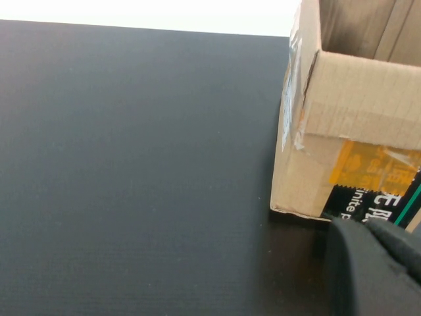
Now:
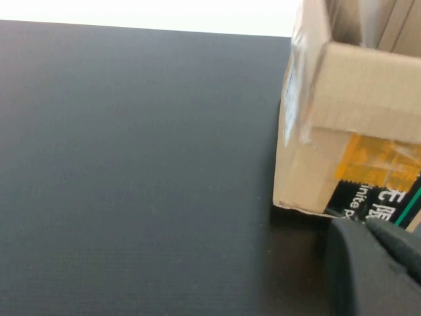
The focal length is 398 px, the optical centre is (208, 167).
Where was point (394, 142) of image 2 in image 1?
[387, 148]
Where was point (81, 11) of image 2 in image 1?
[81, 14]
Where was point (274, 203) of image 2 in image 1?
[271, 207]
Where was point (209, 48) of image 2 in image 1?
[208, 50]
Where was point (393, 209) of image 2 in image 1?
[389, 213]
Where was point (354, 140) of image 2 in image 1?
[347, 146]
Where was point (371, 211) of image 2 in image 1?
[367, 215]
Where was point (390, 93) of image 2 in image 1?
[382, 100]
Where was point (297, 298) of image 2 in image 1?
[291, 303]
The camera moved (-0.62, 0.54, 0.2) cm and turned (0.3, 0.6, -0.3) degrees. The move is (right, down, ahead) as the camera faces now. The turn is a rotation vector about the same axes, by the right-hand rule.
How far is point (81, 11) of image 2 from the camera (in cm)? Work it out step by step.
In image 1: (81, 14)
Lens distortion: small
Corrected for the turn = (81, 14) rotated by (-0.3, -0.6, 0.3) degrees = (77, 15)
Disparity in x = 77 - 81 = -4 px, too small to triangulate
Depth by eye: about 61.0 cm
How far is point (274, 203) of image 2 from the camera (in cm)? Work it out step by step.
In image 1: (271, 207)
Lens distortion: small
Corrected for the turn = (271, 207) rotated by (-0.3, -0.6, 0.3) degrees = (267, 209)
Disparity in x = 267 - 274 = -7 px, too small to triangulate
Depth by eye: about 31.7 cm
